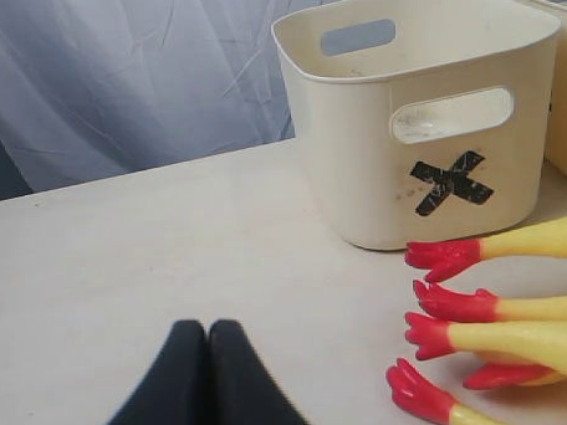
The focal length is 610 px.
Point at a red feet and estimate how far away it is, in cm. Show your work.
Pixel: (445, 259)
Edges: (442, 242), (444, 280)
Apparent size = sqrt((444 - 442)^2 + (280 - 242)^2) = 38 px
Actual size ≈ 2.1 cm
Depth = focal length * actual size / apparent size = 610 * 2.1 / 38 = 33.7 cm
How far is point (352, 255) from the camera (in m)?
0.478
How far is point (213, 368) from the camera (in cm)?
9.5
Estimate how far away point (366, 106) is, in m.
0.402
